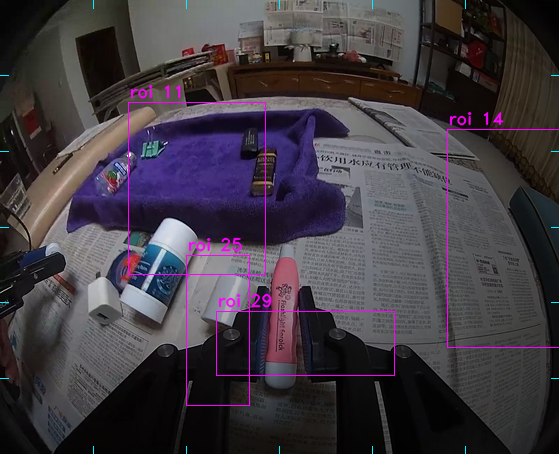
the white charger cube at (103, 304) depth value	0.115m.
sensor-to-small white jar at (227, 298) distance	0.120m.
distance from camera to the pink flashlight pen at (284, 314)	0.107m.
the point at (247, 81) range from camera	1.625m.
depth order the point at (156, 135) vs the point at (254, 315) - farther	The point at (156, 135).
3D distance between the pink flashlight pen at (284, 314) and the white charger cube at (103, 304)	0.138m.
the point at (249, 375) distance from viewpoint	0.061m.
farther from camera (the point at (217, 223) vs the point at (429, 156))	The point at (429, 156).
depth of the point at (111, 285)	0.135m.
